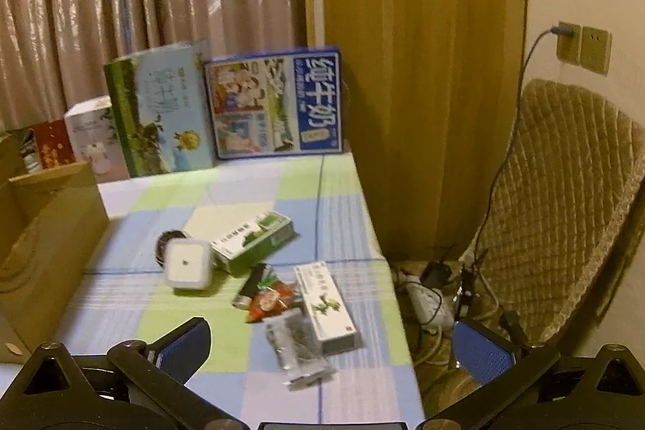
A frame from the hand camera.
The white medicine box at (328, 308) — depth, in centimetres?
39.3 cm
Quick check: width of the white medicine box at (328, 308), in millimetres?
43 mm
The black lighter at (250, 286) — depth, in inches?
18.0 in
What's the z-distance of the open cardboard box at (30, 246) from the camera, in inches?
13.9 in
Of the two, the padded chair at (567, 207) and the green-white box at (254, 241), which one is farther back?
the padded chair
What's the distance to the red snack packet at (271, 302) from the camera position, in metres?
0.405 m
